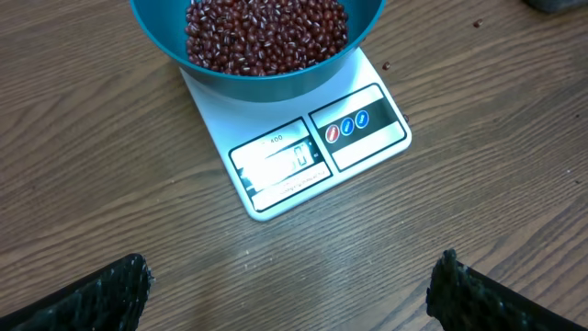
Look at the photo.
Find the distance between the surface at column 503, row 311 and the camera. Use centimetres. It's about 6.7 centimetres away.
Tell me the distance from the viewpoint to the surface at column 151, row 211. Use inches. 9.7 inches, roughly.
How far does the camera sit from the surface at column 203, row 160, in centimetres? Somewhere near 25.9 centimetres.
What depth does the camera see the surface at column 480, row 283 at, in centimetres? It's about 7.5 centimetres away.
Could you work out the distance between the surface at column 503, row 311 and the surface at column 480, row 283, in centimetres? It's about 0.9 centimetres.
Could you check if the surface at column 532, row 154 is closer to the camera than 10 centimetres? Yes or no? no
